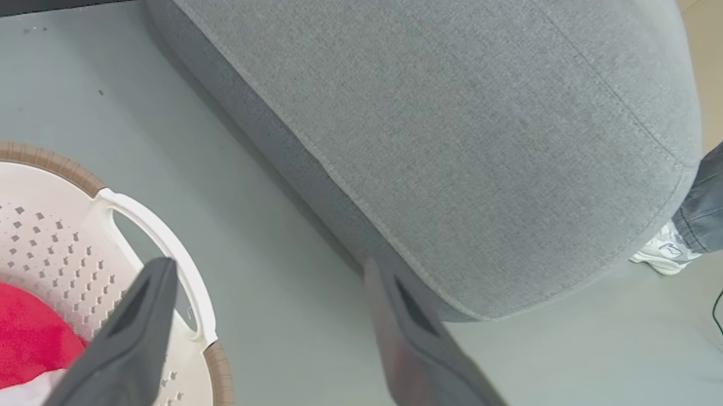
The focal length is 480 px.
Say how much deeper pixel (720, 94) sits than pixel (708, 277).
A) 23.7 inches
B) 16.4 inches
B) 16.4 inches
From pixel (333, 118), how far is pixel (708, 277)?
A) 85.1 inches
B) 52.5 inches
B) 52.5 inches
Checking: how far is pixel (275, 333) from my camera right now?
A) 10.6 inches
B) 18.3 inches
B) 18.3 inches
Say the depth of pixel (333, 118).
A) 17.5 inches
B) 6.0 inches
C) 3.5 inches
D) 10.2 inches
A) 17.5 inches
